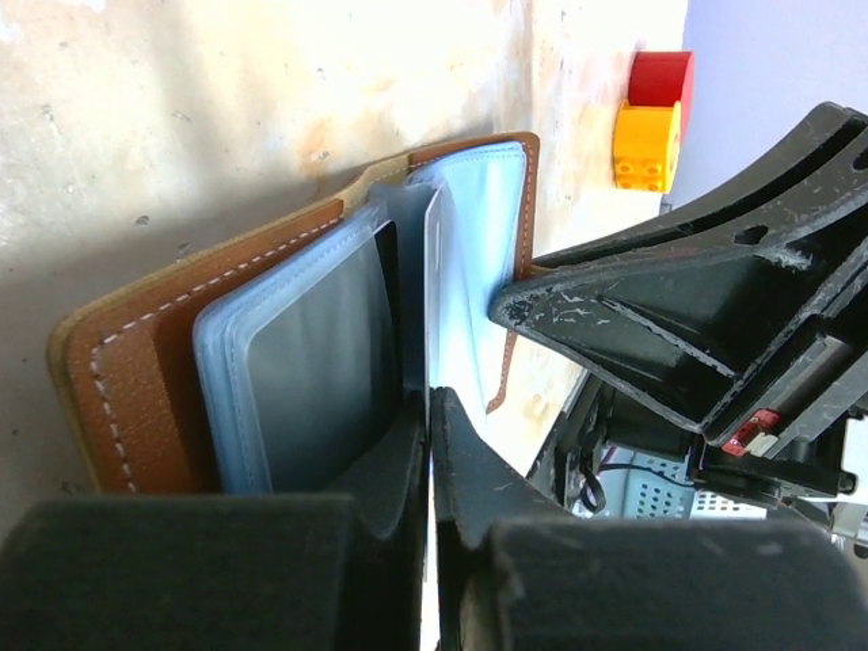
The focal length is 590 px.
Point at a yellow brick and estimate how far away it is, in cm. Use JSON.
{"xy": [644, 149], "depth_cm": 34.5}
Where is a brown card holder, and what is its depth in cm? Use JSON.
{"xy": [121, 360], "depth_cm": 6.5}
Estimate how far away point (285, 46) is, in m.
0.103
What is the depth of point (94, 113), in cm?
7.5
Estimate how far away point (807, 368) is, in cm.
17.1
